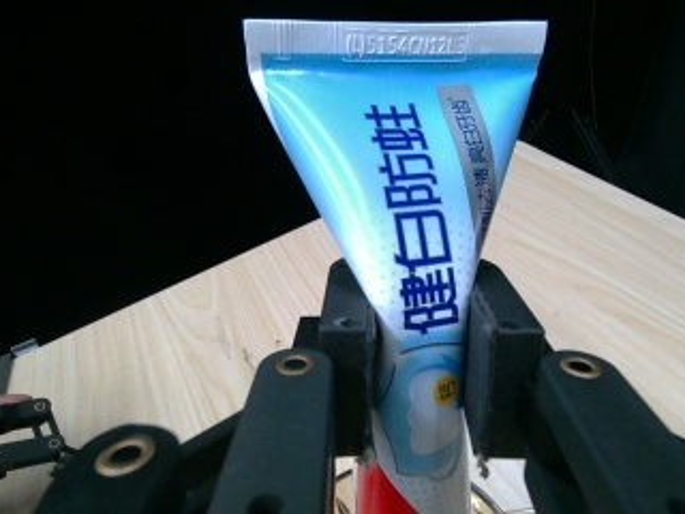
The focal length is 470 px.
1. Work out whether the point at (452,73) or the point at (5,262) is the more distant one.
the point at (5,262)
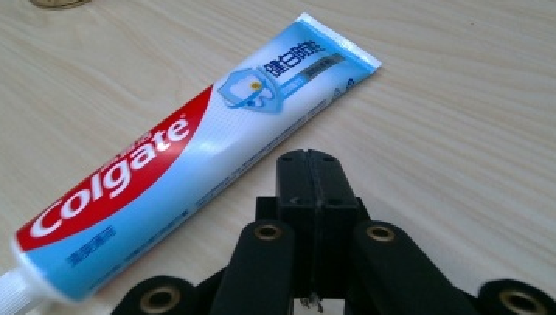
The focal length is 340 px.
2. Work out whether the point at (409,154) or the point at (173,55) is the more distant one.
the point at (173,55)
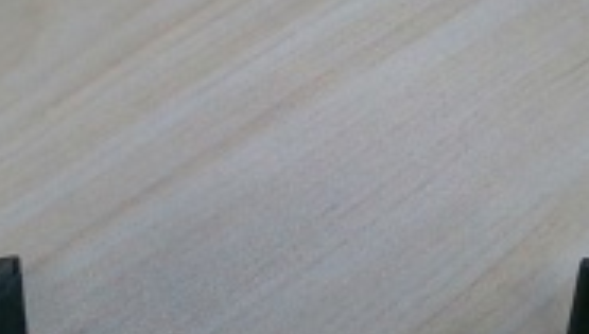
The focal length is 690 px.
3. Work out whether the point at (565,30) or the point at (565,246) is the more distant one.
the point at (565,30)
